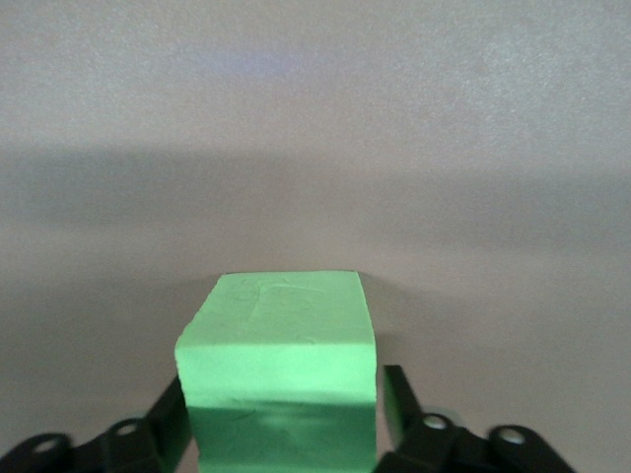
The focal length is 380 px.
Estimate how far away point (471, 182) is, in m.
0.16
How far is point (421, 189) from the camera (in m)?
0.16
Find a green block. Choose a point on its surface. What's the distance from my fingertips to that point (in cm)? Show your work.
Where the fingertips would meet: pixel (292, 376), depth: about 16.4 cm
Green block: pixel (277, 357), depth: about 11.3 cm
Ahead = object depth - fingertip depth = 11.3 - 16.4 = -5.1 cm
Right of the fingertips: about -0.1 cm
Down from the fingertips: about -2.4 cm
Straight-line distance = sqrt(ahead^2 + right^2 + down^2) = sqrt((-5.1)^2 + (-0.1)^2 + (-2.4)^2) = 5.6 cm
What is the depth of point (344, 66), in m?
0.14
